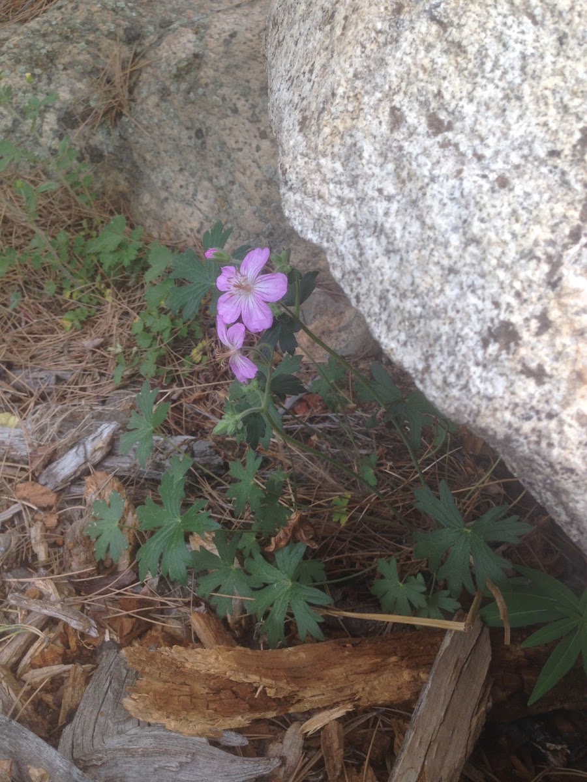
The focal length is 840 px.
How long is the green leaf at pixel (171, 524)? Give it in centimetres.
4.9 centimetres
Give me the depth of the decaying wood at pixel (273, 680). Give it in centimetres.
33.6 centimetres
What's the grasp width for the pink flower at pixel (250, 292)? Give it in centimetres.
3.1 centimetres
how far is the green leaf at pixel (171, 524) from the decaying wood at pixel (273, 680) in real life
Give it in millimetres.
74 millimetres
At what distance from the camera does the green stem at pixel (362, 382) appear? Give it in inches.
14.6 inches
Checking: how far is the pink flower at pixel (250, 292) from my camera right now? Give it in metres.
0.332 metres
